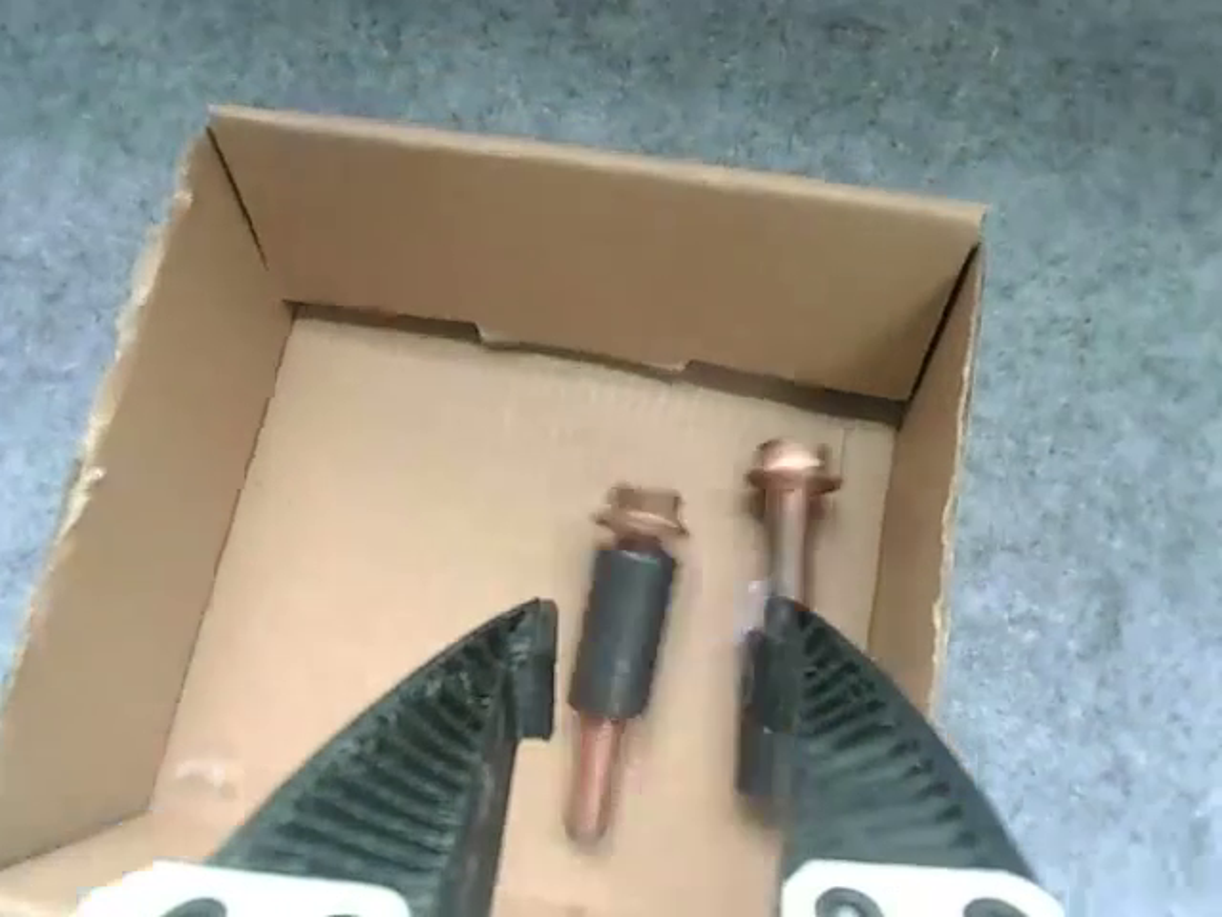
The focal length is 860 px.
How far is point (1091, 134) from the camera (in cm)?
20.9
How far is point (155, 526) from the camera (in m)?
0.174
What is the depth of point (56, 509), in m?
0.206
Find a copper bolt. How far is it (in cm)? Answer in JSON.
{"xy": [791, 476], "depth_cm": 18.1}
